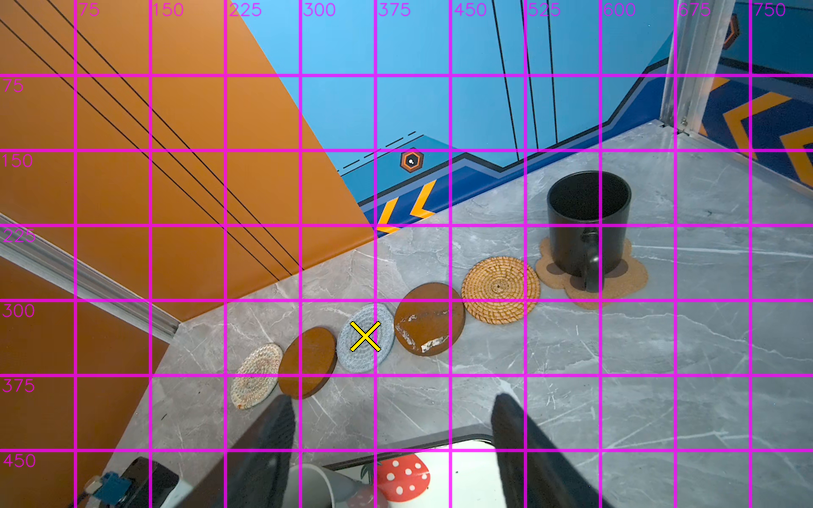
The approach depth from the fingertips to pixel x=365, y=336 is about 28.2 centimeters.
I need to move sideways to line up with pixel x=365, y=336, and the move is 4.7 centimeters to the left.
